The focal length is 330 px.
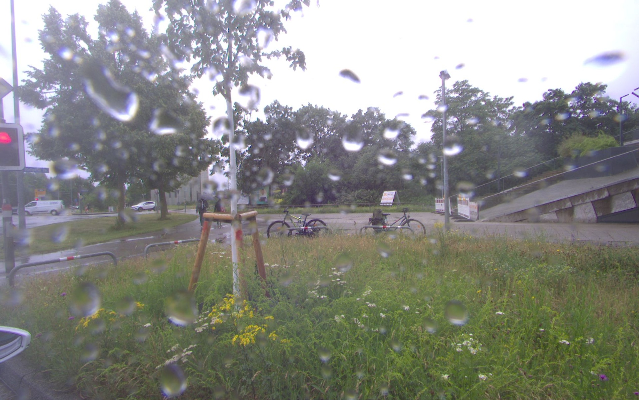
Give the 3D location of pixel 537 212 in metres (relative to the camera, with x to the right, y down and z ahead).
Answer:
(9.26, 0.28, 13.91)

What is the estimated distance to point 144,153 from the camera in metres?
16.0

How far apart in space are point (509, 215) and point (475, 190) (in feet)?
89.5

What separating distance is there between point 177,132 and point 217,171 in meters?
31.5

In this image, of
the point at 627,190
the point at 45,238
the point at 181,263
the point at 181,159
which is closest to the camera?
the point at 181,263

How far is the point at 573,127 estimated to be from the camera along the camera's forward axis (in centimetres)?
3452

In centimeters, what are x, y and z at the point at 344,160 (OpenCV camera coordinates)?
(363, -639, 4789)

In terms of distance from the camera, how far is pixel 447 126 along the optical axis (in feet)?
27.9

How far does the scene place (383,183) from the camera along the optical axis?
45808 mm

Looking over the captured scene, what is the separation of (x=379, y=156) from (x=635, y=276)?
3913 cm

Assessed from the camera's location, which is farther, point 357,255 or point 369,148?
point 369,148

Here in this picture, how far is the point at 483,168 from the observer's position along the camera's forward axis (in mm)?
39835

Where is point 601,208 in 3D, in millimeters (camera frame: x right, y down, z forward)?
(10962, 73, 12714)

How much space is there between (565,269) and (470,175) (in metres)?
37.2

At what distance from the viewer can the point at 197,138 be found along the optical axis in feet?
87.6

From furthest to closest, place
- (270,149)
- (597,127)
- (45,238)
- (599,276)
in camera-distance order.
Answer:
1. (270,149)
2. (597,127)
3. (45,238)
4. (599,276)

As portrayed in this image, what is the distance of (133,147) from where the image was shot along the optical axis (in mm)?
15101

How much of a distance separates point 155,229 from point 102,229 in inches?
145

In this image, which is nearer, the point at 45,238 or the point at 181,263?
the point at 181,263

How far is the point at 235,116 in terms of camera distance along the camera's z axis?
3331 millimetres

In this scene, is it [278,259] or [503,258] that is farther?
[278,259]

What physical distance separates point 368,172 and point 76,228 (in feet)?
113

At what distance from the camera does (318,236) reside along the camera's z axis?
8.83 meters
